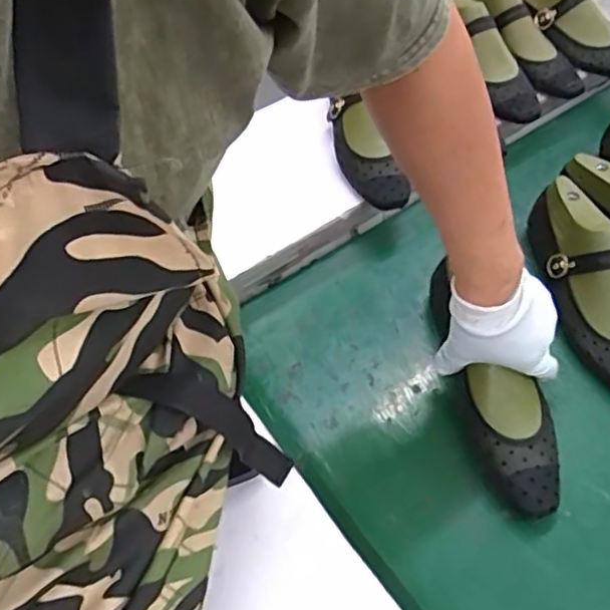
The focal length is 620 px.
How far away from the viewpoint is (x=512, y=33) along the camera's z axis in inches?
35.56

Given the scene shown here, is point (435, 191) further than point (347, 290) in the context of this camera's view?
No

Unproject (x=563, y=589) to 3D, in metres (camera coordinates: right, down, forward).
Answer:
(0.229, 0.249, 0.565)

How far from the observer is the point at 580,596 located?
56.1cm

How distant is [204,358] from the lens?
1.465 ft

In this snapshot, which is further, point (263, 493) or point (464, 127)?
point (263, 493)

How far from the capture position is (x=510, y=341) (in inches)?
22.24

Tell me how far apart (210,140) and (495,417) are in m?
0.437

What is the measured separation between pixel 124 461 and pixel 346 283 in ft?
1.371

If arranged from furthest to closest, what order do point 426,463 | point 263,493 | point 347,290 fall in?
point 347,290
point 426,463
point 263,493

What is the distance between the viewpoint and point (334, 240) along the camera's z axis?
808 millimetres

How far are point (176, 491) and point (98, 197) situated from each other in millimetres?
272

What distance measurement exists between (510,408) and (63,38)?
1.769 feet

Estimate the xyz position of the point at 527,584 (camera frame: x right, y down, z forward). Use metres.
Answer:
(0.198, 0.245, 0.568)

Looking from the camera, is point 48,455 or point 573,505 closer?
point 48,455

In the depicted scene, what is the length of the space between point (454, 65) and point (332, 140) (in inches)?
16.92

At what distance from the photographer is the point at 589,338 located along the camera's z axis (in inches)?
26.52

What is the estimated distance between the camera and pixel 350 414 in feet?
2.193

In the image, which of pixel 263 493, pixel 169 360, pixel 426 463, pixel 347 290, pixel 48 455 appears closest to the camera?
pixel 48 455

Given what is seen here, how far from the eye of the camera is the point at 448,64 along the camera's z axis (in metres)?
0.438

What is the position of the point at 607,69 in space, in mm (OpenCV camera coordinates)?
(481, -372, 926)

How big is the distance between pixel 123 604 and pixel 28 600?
0.053m

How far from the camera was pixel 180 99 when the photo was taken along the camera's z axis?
25.3 cm
